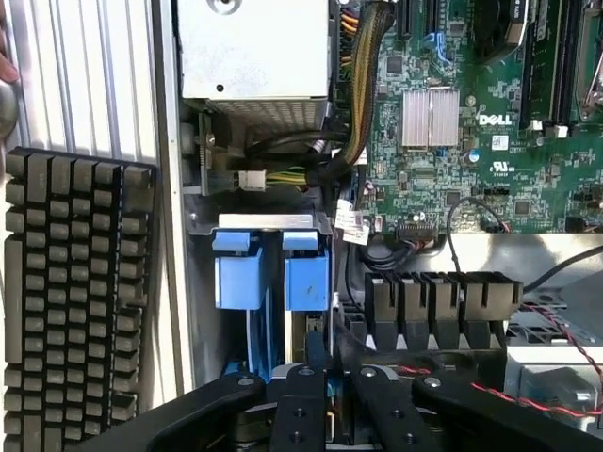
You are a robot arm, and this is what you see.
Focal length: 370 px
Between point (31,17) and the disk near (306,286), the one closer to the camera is the disk near (306,286).
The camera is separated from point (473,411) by 0.085 m.
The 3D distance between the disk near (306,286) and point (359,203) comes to 0.099 m.
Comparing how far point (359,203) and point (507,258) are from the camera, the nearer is point (359,203).
